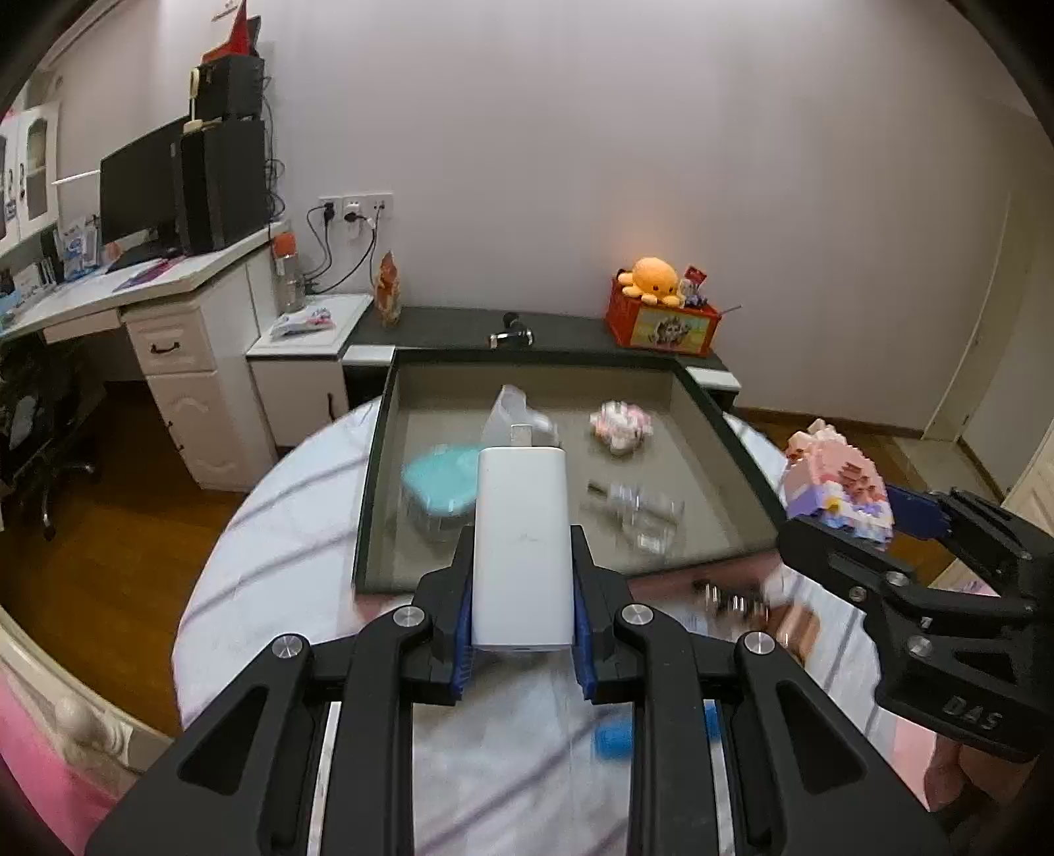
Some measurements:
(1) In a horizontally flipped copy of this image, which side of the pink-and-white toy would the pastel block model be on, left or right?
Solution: left
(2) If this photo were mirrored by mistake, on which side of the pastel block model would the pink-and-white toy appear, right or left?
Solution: right
